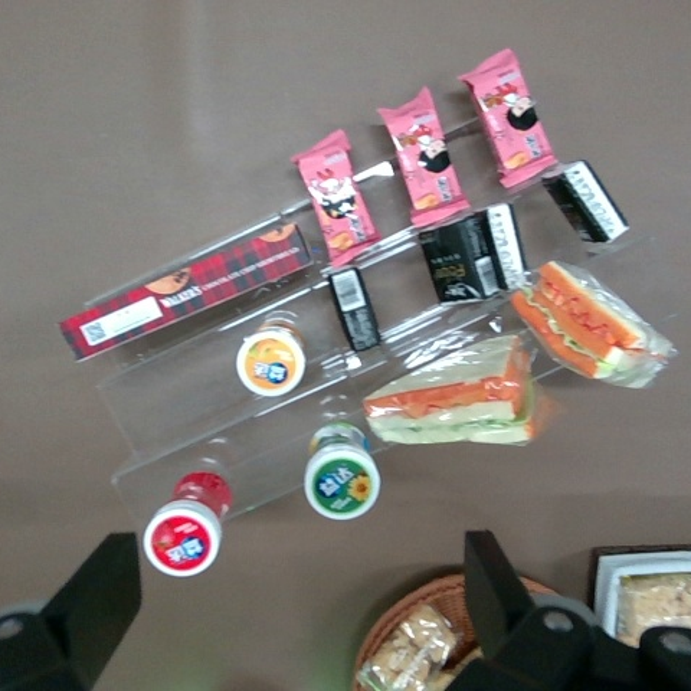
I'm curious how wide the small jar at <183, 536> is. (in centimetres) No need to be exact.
5 centimetres, roughly.

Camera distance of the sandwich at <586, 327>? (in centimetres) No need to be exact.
About 40 centimetres from the camera.

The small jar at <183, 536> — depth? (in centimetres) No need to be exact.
41 centimetres, roughly.

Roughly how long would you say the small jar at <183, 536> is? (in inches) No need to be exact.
Roughly 4 inches.

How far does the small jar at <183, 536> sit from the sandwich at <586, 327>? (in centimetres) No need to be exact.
About 33 centimetres.

